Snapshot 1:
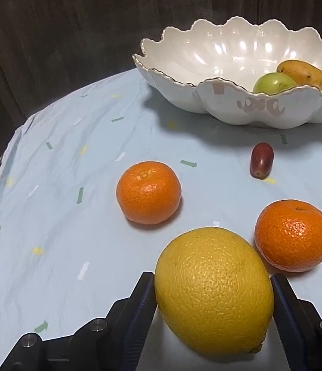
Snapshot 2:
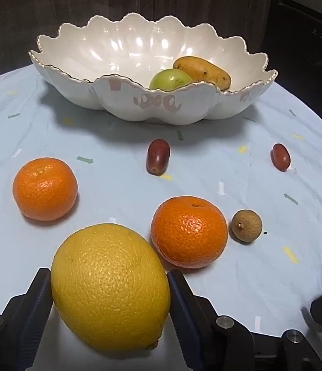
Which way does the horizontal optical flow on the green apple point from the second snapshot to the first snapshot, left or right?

Right.

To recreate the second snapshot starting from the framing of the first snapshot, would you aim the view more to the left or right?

Right.

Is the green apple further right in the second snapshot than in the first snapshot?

No.

